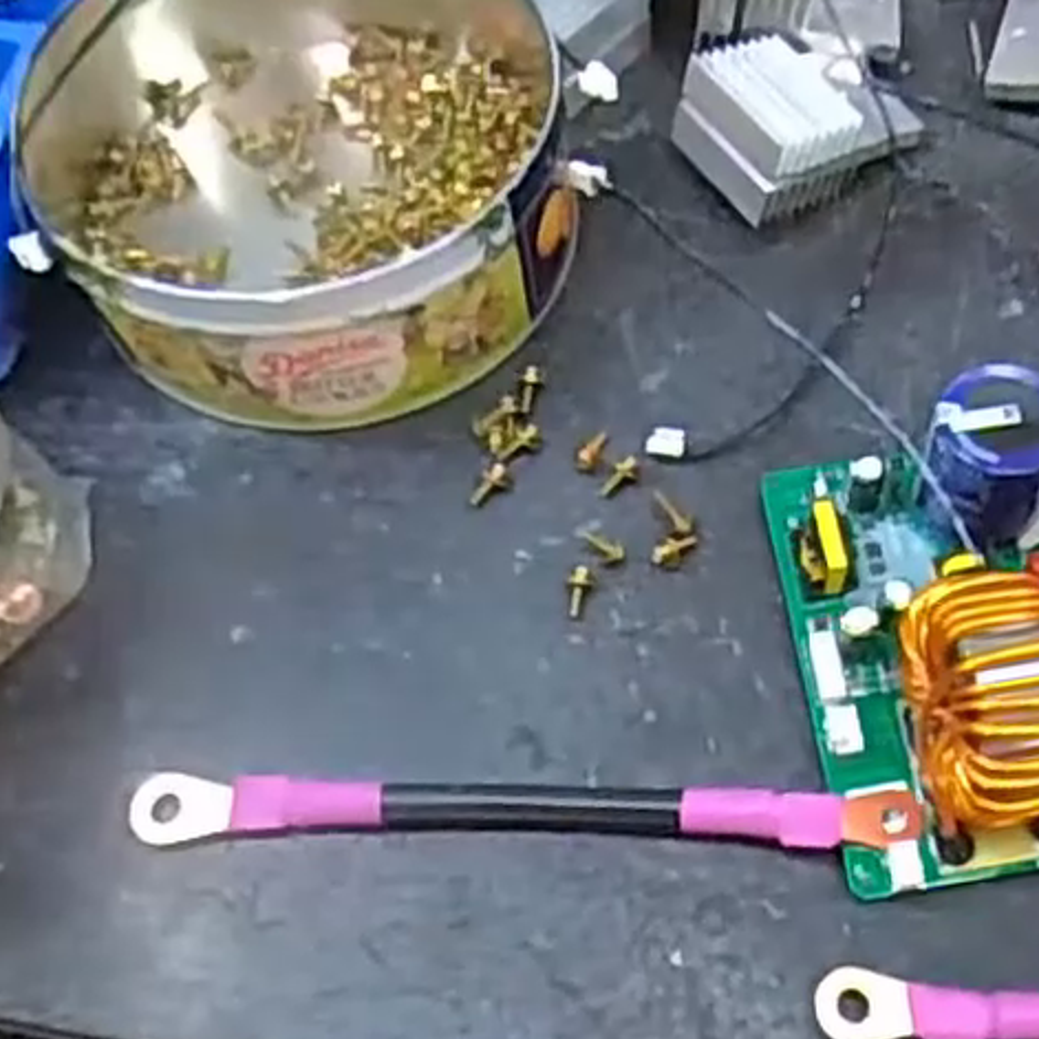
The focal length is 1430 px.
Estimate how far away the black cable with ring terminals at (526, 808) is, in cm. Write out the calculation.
Endpoints: (128, 808), (924, 813)
Physical size: about 19.9 cm
Size in the image = sqrt((924 - 128)^2 + (813 - 808)^2) = 796 px
Depth = focal length * physical size / size in the image = 1430 * 19.9 / 796 = 35.7 cm
